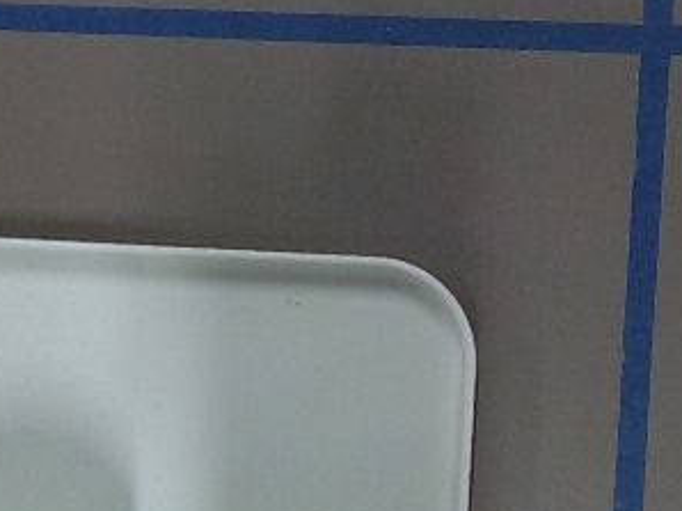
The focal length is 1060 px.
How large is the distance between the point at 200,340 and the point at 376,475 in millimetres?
79

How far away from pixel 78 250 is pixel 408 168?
0.395ft

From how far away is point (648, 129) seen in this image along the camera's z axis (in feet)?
1.163

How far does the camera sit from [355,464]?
37.2cm

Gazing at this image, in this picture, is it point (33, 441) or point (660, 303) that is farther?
point (33, 441)

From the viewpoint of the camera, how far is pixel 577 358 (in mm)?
359

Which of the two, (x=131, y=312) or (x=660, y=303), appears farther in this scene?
(x=131, y=312)

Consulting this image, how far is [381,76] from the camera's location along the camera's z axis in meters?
0.372

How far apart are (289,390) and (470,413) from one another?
6.4cm

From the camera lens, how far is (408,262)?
370 millimetres

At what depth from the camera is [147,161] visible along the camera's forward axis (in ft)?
1.275

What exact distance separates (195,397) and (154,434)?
0.066ft

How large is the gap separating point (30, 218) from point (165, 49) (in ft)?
0.259

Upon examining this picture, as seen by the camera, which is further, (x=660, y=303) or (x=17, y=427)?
(x=17, y=427)

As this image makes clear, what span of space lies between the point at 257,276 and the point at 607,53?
0.145m

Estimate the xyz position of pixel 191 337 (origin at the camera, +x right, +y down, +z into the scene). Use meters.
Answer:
(-0.053, 0.029, 0.383)

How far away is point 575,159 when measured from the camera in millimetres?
359

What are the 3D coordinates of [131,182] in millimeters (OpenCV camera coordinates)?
(-75, -26, 390)

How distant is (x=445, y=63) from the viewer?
368mm

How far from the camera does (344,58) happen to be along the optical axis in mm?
375

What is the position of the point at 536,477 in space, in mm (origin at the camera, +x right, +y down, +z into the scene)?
(68, 77, 362)
